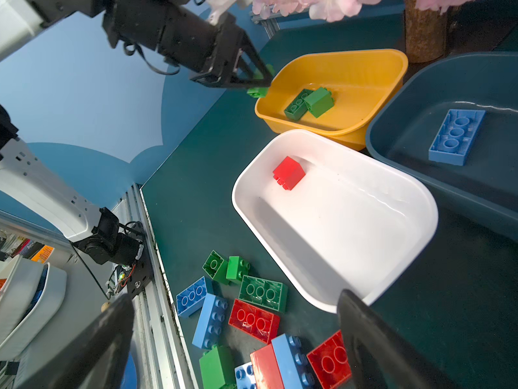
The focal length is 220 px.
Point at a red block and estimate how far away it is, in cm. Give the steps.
Pixel: (253, 320)
Edges: (230, 312), (277, 331)
Size in the image = √((277 − 230)² + (331 − 312)²) = 51 px
Actual size ≈ 6.8 cm
Distance = focal length × actual size / size in the image = 220 × 6.8 / 51 = 29.3 cm
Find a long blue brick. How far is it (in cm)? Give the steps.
Pixel: (215, 304)
Edges: (199, 318), (222, 325)
Size in the image = √((222 − 199)² + (325 − 318)²) = 24 px
Actual size ≈ 3.6 cm
Distance = focal length × actual size / size in the image = 220 × 3.6 / 24 = 33.0 cm
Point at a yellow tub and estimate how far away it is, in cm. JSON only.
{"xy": [362, 76], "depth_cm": 39.3}
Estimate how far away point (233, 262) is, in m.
0.339
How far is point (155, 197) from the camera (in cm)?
65.4
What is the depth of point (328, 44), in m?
0.543
